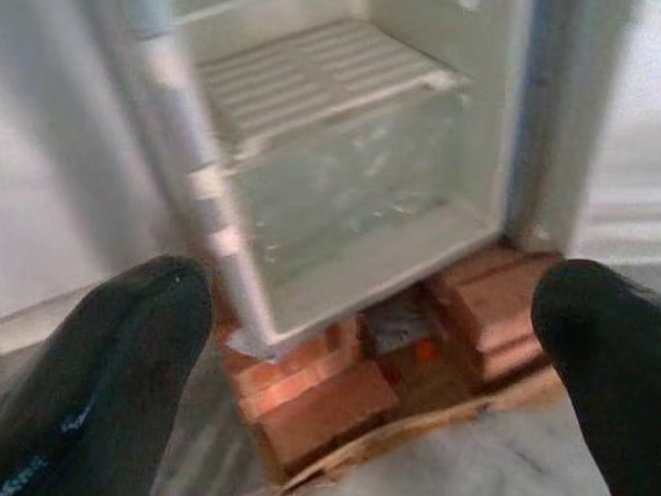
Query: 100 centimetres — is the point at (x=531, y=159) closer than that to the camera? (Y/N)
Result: Y
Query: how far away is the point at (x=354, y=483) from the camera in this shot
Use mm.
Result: about 788 millimetres
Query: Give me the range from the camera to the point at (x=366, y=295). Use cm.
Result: about 74.2 centimetres
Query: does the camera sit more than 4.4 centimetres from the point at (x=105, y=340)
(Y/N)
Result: Y
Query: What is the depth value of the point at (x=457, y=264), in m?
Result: about 0.814 metres
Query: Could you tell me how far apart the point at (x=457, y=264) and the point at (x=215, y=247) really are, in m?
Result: about 0.410 metres
